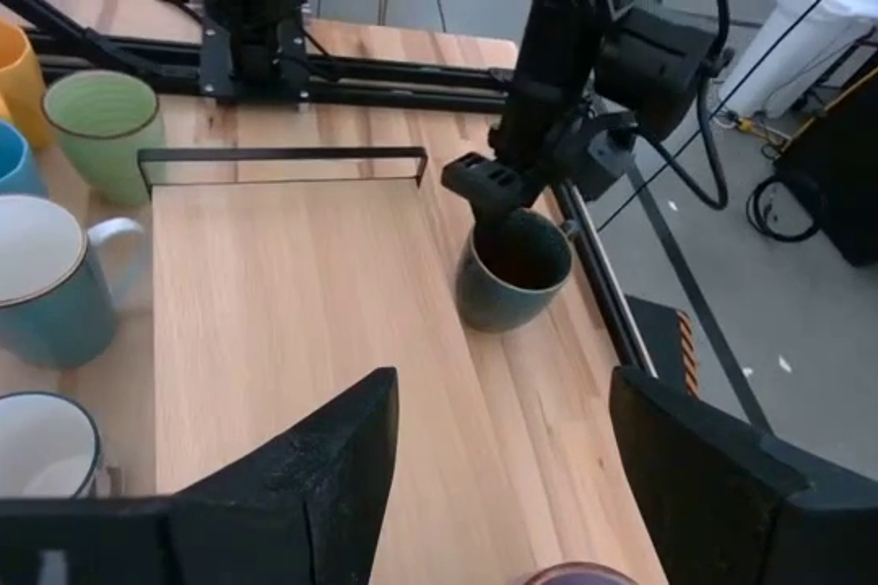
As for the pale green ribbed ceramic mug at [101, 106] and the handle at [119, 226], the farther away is the pale green ribbed ceramic mug.
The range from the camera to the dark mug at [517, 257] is 53.6 cm.
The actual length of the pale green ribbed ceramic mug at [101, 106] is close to 11.4 cm.
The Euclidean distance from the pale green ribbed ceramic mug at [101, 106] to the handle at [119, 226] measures 15.6 cm.
